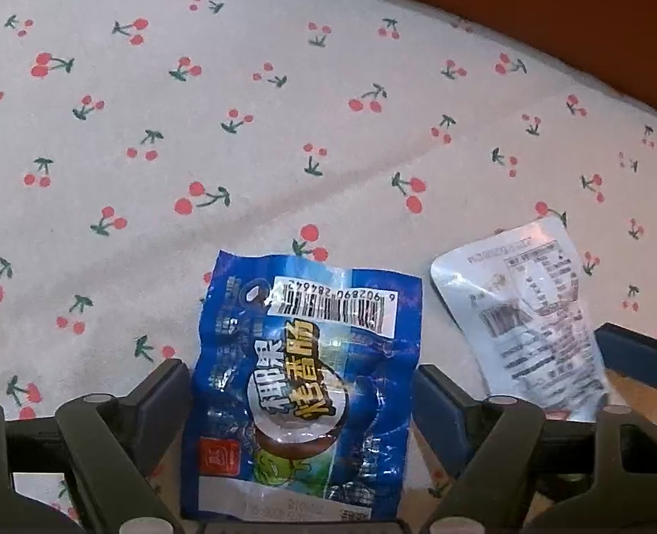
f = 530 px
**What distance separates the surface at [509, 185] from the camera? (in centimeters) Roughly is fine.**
Along the camera's viewing axis, the surface at [509, 185] is 21 cm out.

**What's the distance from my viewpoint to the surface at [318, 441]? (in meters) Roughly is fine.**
Measured from the camera, the surface at [318, 441] is 0.14 m away.

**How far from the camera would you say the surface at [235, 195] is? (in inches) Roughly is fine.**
In this image, the depth of the surface at [235, 195] is roughly 7 in.

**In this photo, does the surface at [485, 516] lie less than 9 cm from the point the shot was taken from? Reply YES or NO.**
YES

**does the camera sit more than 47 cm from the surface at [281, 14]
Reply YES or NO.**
NO

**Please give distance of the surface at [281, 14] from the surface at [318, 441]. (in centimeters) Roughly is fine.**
From the surface at [281, 14] to the surface at [318, 441] it is 17 cm.

